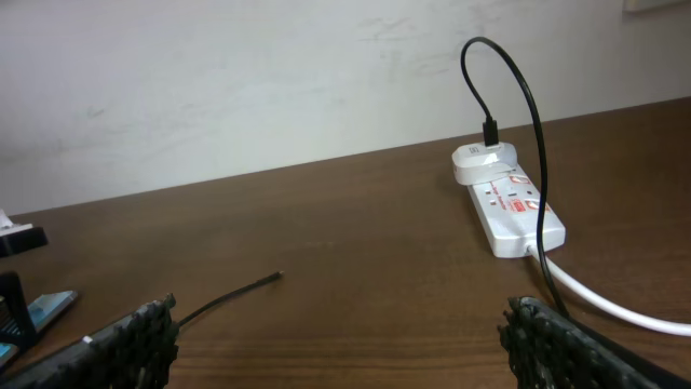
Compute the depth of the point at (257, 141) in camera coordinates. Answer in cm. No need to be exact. 64 cm
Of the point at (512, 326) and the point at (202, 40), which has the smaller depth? the point at (512, 326)
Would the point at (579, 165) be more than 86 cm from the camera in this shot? no
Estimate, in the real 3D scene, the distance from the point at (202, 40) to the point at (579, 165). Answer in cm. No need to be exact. 58 cm
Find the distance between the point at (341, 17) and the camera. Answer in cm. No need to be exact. 52 cm
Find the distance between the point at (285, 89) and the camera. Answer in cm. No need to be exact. 59 cm
